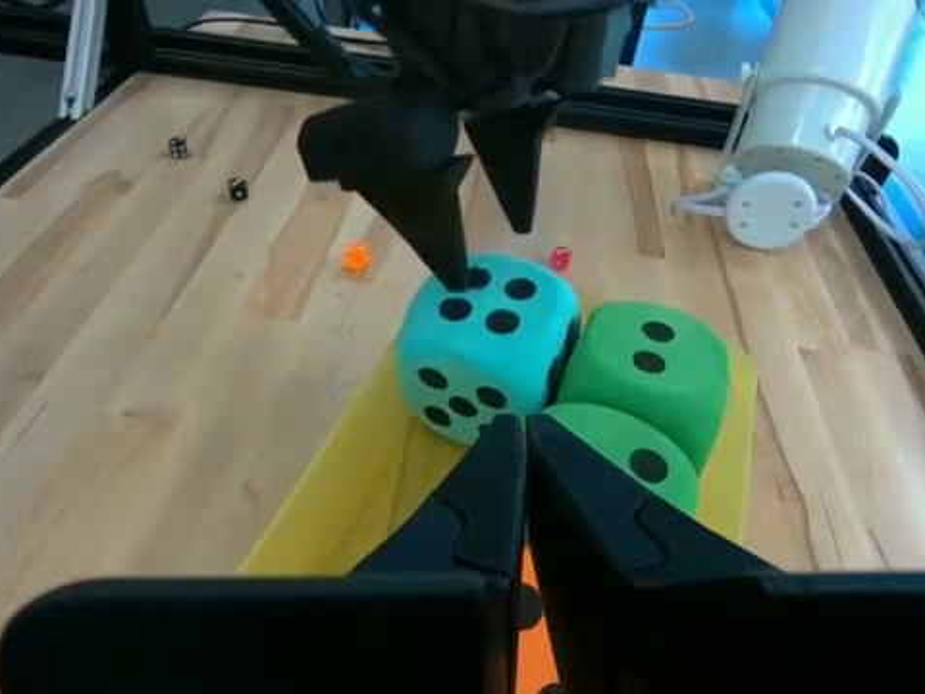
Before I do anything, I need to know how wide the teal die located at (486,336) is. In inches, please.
The real width of the teal die located at (486,336) is roughly 3.2 in.

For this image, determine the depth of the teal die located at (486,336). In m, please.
Seen from the camera, the teal die located at (486,336) lies at a depth of 0.307 m.

